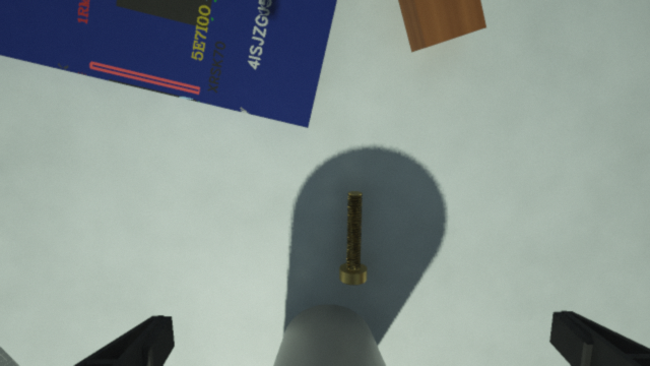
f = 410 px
The camera sees pixel (538, 6) at a depth of 20.4 cm.
The camera sees pixel (277, 324) at a depth of 24.2 cm.
The camera sees the bolt at (352, 263) at a depth of 22.2 cm.
The camera sees pixel (371, 157) at a depth of 22.0 cm.
The camera sees pixel (567, 287) at a depth of 24.0 cm.
The camera sees pixel (344, 175) at a depth of 22.2 cm.
Pixel (107, 199) lies at roughly 22.2 cm from the camera.
